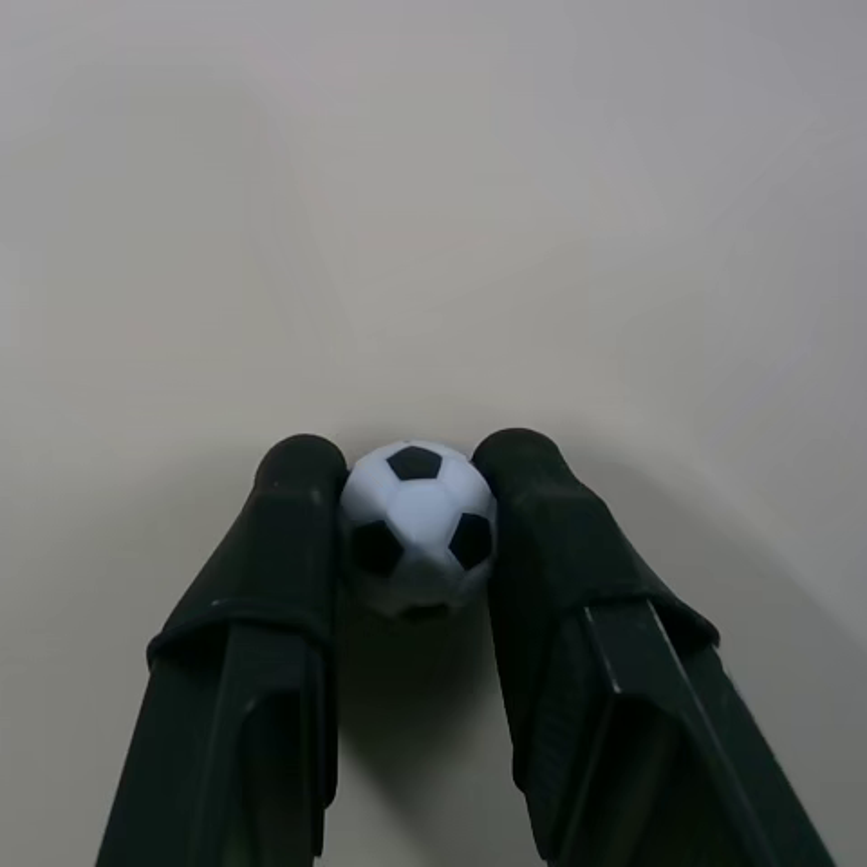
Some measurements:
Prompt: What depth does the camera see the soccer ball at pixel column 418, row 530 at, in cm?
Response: 8 centimeters

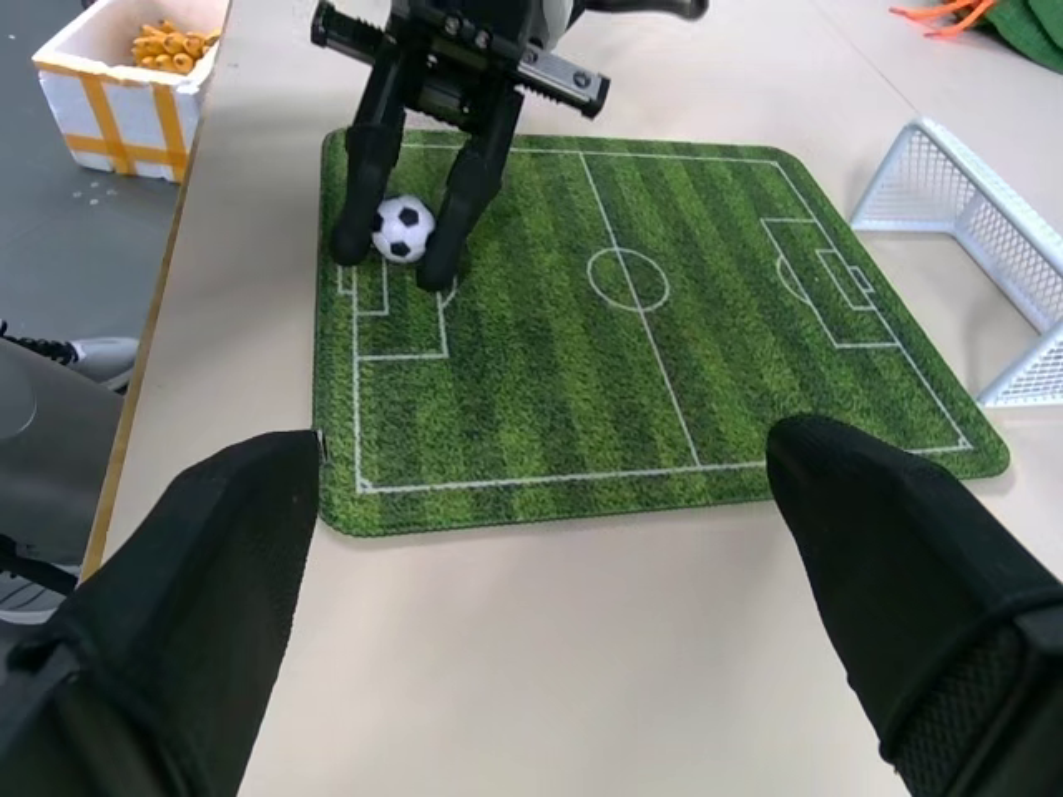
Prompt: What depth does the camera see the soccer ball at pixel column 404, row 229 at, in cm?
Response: 23 centimeters

